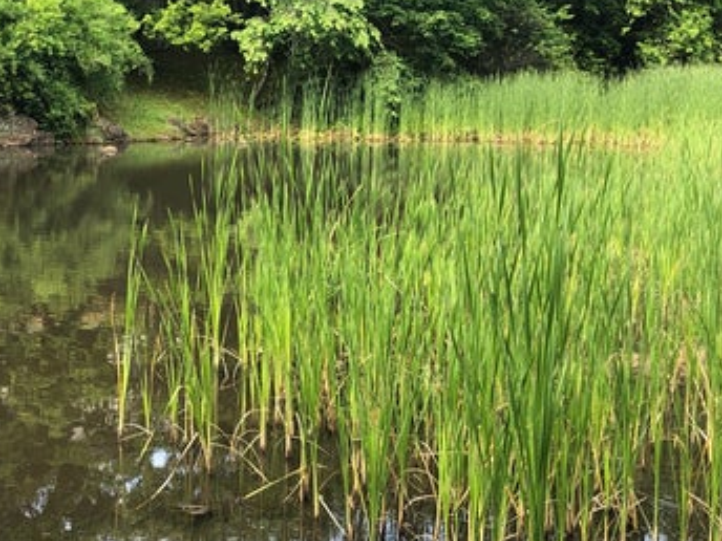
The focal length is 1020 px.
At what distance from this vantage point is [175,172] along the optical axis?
14.2 meters

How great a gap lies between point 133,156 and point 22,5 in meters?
4.04

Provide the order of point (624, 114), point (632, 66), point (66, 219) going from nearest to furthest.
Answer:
1. point (66, 219)
2. point (624, 114)
3. point (632, 66)

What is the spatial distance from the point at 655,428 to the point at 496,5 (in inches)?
871

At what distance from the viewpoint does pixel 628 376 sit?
2723 mm

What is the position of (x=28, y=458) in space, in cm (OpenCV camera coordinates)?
(-117, 66, 349)

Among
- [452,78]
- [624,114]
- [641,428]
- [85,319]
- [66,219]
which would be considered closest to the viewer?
[641,428]

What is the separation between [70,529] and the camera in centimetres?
297

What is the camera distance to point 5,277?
22.0 feet

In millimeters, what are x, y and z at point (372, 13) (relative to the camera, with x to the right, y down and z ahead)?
(233, -5770, 23159)

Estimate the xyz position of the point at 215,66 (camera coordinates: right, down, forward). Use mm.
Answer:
(-3500, -4915, 24299)

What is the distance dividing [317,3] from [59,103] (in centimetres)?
568

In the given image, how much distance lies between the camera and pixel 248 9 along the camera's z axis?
24340 mm

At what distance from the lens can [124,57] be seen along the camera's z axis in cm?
2038

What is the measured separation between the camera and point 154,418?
13.0ft

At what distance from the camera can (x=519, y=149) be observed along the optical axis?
3470 millimetres

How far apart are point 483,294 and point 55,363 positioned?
2533 millimetres

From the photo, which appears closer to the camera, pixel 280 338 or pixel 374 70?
pixel 280 338

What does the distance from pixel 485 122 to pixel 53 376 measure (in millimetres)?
10872

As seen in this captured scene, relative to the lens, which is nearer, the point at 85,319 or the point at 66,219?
the point at 85,319

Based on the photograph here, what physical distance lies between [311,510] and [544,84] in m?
14.4

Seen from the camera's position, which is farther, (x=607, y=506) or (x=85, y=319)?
(x=85, y=319)

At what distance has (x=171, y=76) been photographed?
2421 centimetres
